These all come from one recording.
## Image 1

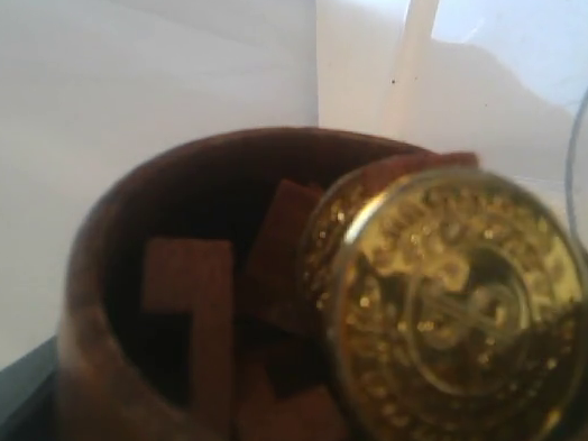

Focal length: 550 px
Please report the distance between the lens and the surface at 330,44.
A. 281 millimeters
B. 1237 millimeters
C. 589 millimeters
C
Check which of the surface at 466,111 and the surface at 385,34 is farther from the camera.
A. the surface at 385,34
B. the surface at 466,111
A
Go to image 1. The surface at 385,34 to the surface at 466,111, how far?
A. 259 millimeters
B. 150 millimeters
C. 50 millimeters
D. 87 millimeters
B
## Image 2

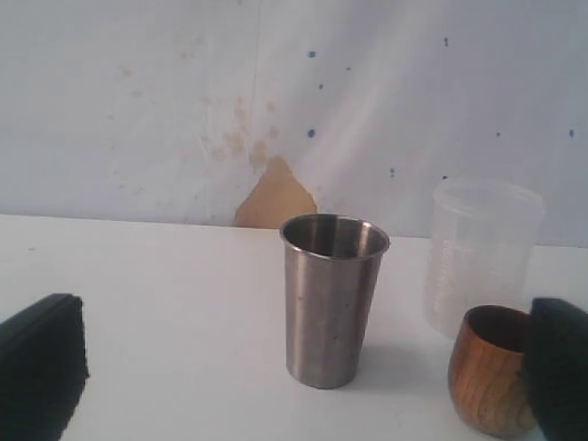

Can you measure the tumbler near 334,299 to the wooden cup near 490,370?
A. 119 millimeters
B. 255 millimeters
A
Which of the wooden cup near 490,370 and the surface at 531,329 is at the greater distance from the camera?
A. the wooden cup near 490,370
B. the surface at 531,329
A
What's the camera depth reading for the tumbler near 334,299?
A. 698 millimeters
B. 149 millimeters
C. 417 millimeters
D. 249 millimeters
C
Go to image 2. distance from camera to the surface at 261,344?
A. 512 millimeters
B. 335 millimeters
A
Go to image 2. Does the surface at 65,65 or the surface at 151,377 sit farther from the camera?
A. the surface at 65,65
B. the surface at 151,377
A
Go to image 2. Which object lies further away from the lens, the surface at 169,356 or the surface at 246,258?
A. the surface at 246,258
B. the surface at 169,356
A
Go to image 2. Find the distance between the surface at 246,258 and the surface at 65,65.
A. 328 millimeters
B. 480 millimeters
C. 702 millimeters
A
